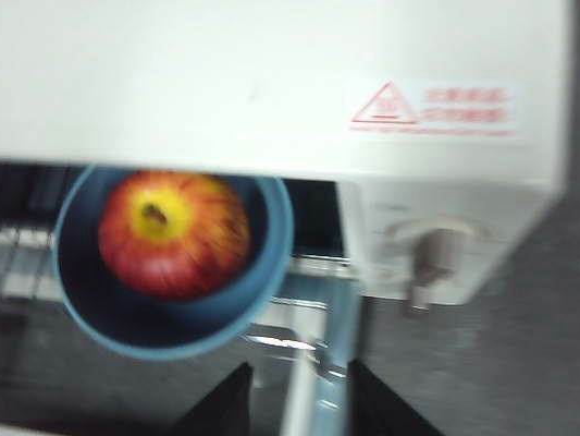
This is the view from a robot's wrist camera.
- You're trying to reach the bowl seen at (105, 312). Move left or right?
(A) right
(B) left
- (B) left
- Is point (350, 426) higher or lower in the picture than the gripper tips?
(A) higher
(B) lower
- (B) lower
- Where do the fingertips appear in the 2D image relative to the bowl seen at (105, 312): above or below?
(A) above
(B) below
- (B) below
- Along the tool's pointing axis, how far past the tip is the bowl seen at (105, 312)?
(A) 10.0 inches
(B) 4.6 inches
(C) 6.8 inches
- (B) 4.6 inches
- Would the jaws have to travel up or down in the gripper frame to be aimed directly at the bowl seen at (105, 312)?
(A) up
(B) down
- (B) down
